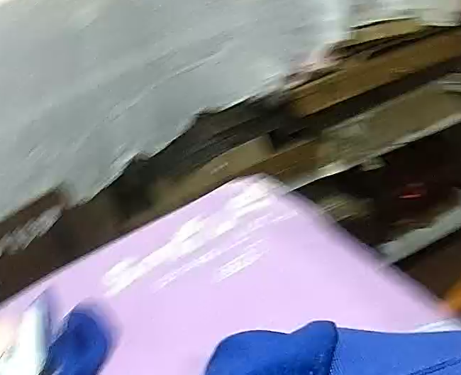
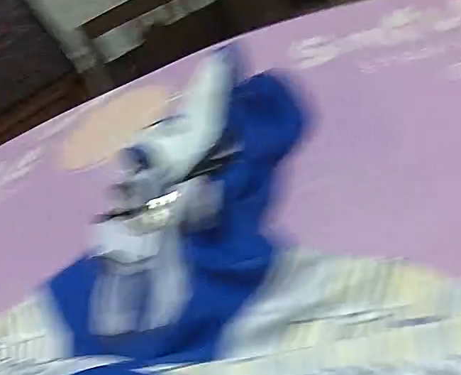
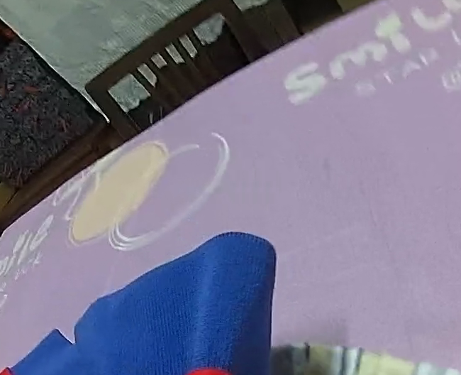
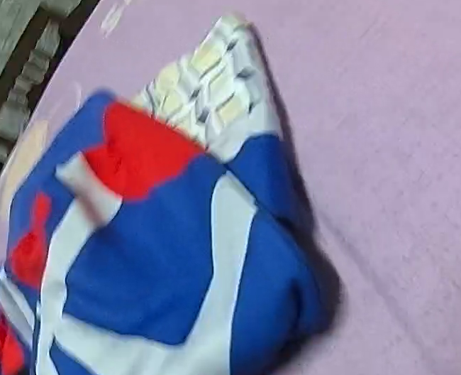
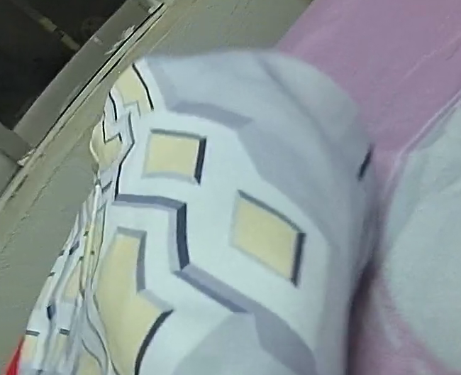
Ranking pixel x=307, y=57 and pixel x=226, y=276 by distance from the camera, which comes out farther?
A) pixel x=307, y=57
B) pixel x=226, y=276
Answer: A
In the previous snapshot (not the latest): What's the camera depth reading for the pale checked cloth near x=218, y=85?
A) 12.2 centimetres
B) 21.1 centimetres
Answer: B
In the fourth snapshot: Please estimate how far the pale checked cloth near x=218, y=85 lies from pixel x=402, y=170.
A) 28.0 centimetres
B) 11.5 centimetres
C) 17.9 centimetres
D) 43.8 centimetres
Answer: B
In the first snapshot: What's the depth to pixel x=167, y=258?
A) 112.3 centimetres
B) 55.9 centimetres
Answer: B
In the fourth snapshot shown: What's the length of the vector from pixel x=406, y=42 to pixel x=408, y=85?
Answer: 1.8 centimetres
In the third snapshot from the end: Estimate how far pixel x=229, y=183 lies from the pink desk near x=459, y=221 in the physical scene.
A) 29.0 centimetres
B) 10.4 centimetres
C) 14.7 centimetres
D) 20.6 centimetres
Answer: D
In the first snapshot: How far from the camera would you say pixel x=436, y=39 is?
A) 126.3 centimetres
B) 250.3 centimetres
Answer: A
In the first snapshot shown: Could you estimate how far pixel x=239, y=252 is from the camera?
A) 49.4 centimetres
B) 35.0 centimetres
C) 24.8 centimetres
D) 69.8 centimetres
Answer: A
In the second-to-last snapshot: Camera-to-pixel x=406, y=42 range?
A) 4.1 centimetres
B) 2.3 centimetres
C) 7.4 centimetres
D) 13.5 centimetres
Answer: D
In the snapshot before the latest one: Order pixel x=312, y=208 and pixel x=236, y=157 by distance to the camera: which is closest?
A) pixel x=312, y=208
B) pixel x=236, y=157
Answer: A
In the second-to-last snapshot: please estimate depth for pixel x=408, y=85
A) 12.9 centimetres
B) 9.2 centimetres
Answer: A
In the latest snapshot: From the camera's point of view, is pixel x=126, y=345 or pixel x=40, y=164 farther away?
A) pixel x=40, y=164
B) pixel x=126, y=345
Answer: A
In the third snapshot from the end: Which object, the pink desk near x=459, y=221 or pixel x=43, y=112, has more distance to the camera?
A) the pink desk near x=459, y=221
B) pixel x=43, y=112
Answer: B
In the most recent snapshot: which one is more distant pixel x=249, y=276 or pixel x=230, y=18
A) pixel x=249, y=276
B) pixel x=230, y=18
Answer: B
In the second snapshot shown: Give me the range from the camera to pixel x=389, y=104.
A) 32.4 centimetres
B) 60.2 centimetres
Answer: A
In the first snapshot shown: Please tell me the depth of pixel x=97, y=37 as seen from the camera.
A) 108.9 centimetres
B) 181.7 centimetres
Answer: A
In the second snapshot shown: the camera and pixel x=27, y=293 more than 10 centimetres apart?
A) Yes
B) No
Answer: A
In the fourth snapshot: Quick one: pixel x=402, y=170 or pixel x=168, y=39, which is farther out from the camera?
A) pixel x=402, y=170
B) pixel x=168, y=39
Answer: B
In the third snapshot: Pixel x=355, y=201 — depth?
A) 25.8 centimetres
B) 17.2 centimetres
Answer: A
